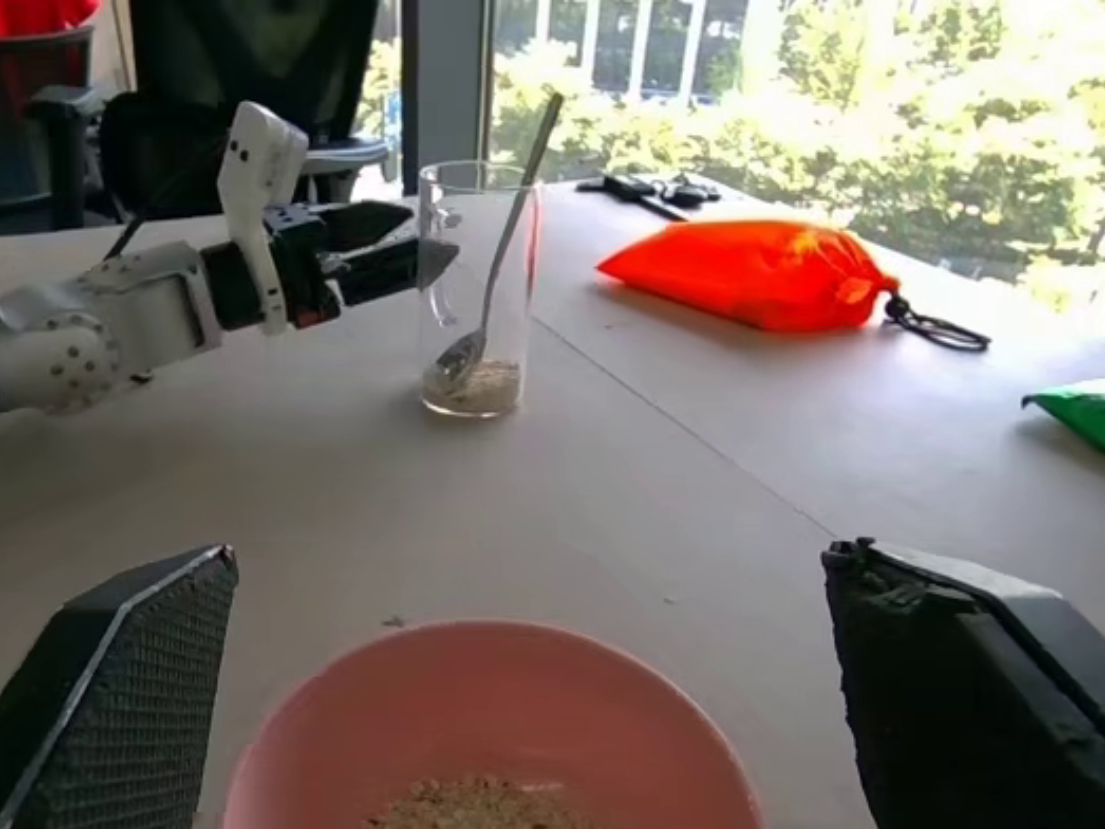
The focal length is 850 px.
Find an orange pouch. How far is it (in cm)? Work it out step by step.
Location: (780, 275)
Edges: (611, 275), (888, 275)
Size in pixels = 888 - 611 = 277 px
True size ≈ 19.7 cm
Depth = focal length × true size / size in pixels = 850 × 19.7 / 277 = 60.5 cm
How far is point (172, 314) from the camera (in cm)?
42.8
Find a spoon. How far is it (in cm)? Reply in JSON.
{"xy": [465, 354], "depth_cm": 45.8}
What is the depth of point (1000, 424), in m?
0.49
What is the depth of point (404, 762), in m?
0.26
